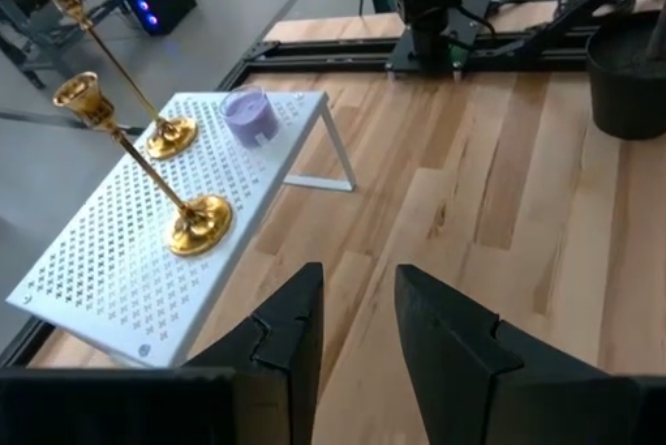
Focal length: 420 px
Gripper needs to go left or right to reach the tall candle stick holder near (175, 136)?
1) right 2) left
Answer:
2) left
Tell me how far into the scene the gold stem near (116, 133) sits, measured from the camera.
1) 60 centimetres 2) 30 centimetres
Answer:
2) 30 centimetres
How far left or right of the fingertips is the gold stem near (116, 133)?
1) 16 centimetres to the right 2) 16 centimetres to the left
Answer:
2) 16 centimetres to the left
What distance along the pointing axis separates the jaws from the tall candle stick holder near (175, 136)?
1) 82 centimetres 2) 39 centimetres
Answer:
2) 39 centimetres
